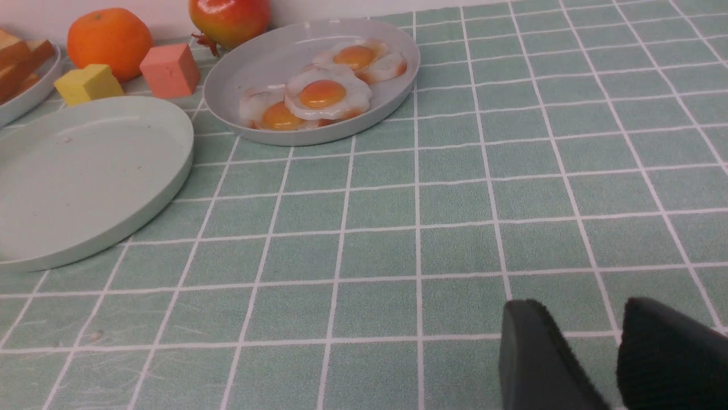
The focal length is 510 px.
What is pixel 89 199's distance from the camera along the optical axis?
39.1 centimetres

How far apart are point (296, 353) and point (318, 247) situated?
0.07 metres

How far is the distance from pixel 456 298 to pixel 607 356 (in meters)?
0.08

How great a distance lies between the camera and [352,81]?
0.43 m

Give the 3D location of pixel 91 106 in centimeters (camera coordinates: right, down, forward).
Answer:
(-25.4, -9.6, 46.4)

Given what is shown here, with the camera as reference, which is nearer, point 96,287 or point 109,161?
point 96,287

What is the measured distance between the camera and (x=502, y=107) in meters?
0.40

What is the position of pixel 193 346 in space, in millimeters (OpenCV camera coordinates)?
(-100, 73, 284)

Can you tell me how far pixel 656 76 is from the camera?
1.310ft

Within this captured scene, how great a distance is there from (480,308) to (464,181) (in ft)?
0.34

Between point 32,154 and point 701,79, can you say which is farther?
point 32,154

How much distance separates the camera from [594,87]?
402mm

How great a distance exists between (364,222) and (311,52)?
244mm

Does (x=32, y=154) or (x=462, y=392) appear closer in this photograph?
(x=462, y=392)

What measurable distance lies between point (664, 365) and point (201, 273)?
11.16 inches

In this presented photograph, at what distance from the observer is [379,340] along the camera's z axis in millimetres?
269

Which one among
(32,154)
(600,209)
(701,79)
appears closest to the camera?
(600,209)

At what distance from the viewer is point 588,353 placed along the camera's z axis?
0.25 m

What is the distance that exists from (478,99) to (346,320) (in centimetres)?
22.3

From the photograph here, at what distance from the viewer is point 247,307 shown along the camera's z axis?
11.76 inches

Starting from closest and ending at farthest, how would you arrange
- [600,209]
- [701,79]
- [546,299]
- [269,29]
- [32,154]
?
[546,299]
[600,209]
[701,79]
[32,154]
[269,29]

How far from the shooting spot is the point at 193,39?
57.8cm

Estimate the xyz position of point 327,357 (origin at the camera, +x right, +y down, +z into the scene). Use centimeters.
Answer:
(-2.5, 7.4, 26.7)
